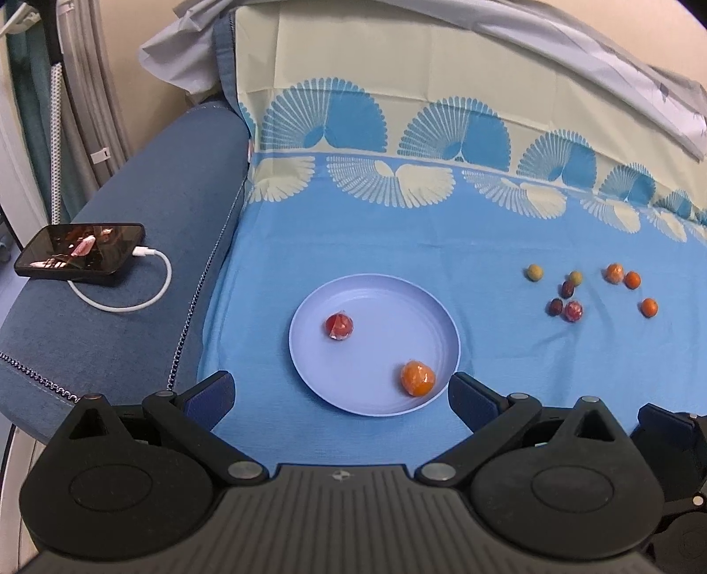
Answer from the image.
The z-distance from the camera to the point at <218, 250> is 47 cm.
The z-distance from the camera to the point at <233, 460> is 6 cm.
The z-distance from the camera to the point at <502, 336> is 40 cm.
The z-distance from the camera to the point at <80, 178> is 61 cm.
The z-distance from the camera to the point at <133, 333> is 25 cm.
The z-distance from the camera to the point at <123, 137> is 77 cm.
